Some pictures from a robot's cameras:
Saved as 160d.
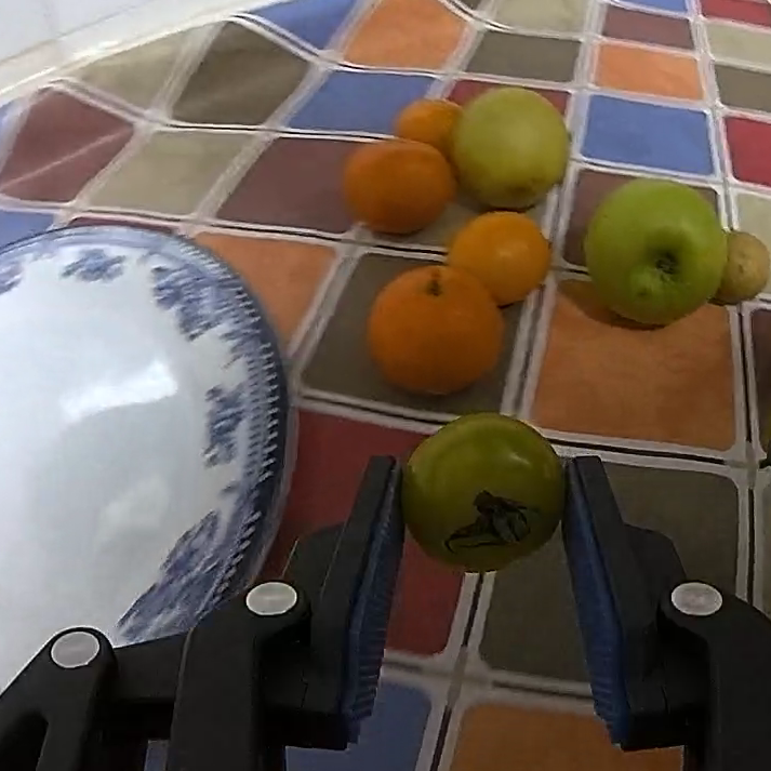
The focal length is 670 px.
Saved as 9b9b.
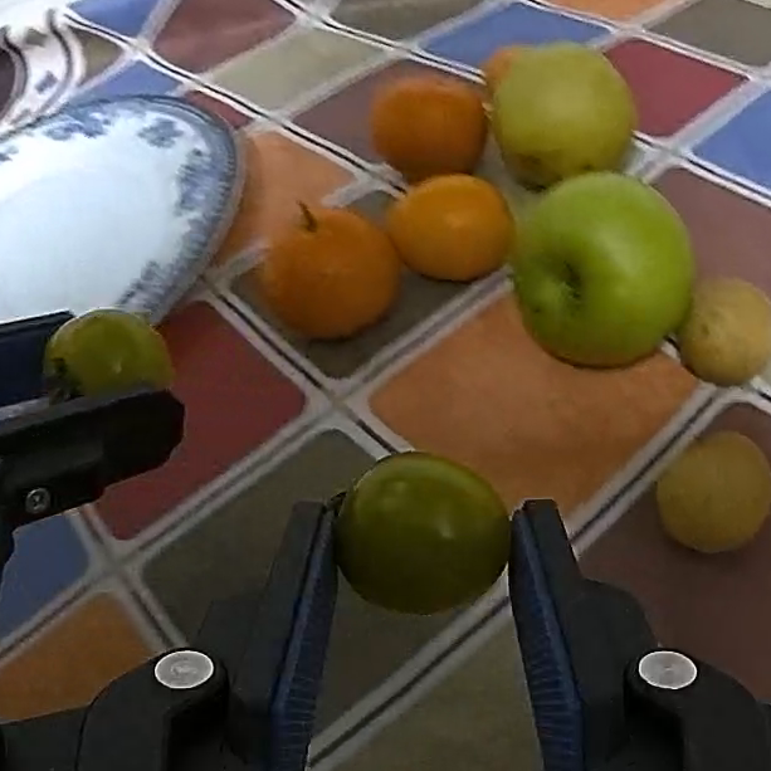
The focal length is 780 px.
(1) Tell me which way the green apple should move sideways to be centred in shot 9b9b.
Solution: left
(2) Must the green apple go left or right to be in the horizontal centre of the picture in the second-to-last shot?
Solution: left
